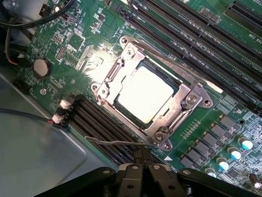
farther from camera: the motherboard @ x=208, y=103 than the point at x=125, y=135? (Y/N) N
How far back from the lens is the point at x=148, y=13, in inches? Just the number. 6
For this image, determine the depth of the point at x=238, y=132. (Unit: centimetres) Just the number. 15
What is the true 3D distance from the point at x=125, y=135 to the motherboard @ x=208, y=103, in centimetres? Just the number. 8
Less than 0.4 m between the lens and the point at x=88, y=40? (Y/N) Y
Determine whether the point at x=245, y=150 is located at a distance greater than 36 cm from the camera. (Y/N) N
